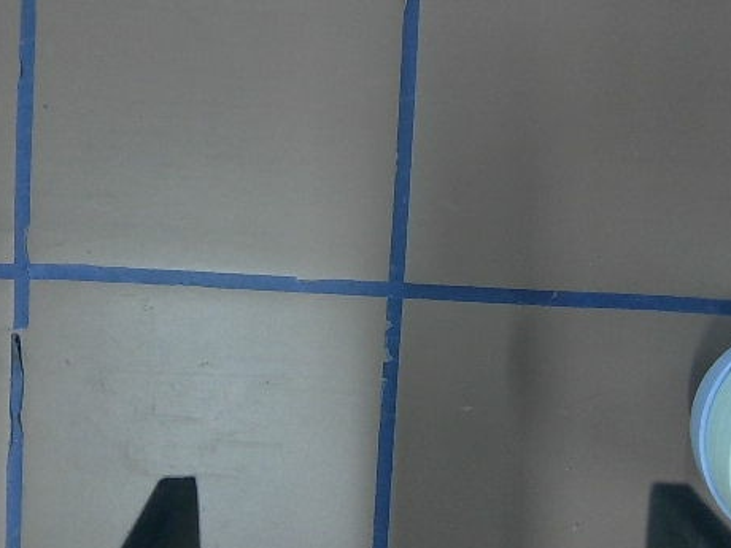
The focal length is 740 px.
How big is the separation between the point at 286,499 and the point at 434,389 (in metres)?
0.12

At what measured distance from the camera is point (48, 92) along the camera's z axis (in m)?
0.46

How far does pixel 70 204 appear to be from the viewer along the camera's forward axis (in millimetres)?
464

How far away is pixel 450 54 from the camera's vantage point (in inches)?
18.09

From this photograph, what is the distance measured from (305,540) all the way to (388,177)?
0.24 meters

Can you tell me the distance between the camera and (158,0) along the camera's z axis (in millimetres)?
454

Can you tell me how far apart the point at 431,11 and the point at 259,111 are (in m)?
0.12

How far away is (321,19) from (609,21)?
17.8 centimetres

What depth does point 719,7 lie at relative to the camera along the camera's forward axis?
0.46 meters

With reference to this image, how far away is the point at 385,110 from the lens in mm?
462

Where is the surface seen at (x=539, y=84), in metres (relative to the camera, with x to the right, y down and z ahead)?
(0.108, -0.118, 0.462)

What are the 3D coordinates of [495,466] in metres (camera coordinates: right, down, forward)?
(0.084, 0.124, 0.483)

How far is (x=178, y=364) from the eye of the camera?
0.47m

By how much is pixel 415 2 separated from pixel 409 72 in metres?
0.04

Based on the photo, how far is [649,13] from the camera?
1.505 ft

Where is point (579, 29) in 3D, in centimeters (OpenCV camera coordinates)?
(13.2, -15.2, 45.9)

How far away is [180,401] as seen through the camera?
475 mm

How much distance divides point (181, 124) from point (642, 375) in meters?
0.34
